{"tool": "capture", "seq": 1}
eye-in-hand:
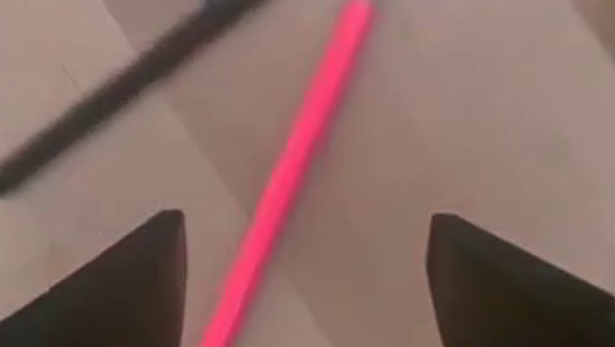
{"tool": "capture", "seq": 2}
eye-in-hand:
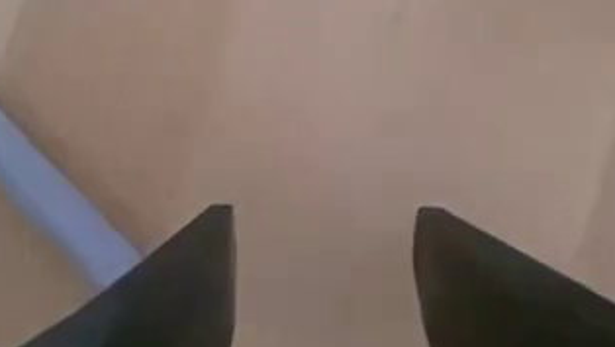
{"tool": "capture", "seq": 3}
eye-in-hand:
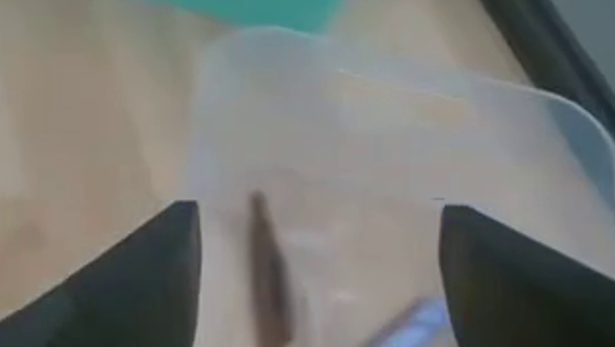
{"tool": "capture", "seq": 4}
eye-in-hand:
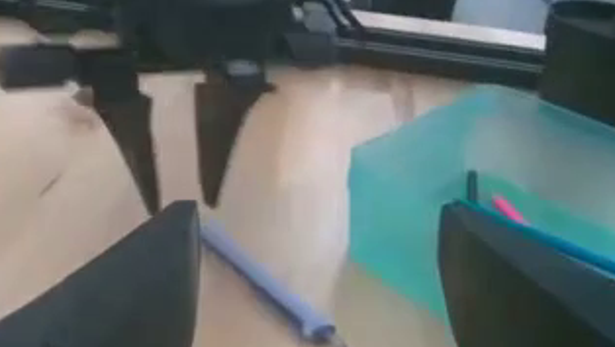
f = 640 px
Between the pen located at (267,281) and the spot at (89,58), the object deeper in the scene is the pen located at (267,281).
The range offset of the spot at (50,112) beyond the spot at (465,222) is 398 mm.
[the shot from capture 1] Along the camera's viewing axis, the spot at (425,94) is 152 mm out.
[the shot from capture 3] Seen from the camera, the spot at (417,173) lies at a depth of 296 mm.
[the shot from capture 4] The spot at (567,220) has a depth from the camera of 458 mm.
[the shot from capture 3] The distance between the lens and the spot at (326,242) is 272 mm.
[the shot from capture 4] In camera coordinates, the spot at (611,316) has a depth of 74 mm.
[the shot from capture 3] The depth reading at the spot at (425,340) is 259 mm.
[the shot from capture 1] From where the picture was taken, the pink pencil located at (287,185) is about 155 mm away.
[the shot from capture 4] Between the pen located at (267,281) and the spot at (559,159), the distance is 237 mm.
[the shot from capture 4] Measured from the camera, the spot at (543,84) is 590 mm away.
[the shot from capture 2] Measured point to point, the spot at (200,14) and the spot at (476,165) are 74 mm apart.
